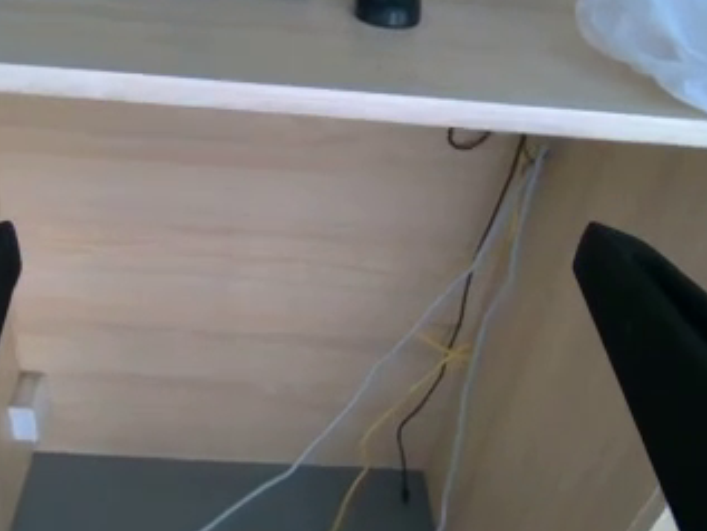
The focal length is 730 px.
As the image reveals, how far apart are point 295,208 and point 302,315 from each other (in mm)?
194

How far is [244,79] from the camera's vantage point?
1.449ft

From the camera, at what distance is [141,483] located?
1.241 m

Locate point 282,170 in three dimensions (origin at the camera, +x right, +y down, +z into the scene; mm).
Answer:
(-94, -123, 952)

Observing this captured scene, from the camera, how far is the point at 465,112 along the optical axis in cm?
46.3

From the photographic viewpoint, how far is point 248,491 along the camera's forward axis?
1.261 meters

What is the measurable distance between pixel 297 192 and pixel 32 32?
0.538 metres

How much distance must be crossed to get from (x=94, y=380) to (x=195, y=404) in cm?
17.3

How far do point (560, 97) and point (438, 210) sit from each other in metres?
0.538

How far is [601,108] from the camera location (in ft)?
1.563

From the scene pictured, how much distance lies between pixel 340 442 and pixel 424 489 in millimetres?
171

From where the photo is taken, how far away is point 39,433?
1.173 meters

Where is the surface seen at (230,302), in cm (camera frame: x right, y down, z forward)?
(-18.5, 5.6, 108.5)

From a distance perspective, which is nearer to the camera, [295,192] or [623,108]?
[623,108]

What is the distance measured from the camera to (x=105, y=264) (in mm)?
1012

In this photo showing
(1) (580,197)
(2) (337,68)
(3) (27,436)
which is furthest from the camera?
(3) (27,436)

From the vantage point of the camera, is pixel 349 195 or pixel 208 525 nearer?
pixel 349 195

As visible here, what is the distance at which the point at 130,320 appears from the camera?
1.086 meters

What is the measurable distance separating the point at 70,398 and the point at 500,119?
3.150ft

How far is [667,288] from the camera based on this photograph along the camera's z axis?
12.0 cm

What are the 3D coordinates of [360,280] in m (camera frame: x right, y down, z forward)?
(0.008, 0.022, 1.082)

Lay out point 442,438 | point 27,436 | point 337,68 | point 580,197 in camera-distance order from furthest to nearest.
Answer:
point 442,438 > point 27,436 > point 580,197 > point 337,68

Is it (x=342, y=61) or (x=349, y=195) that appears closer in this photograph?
(x=342, y=61)
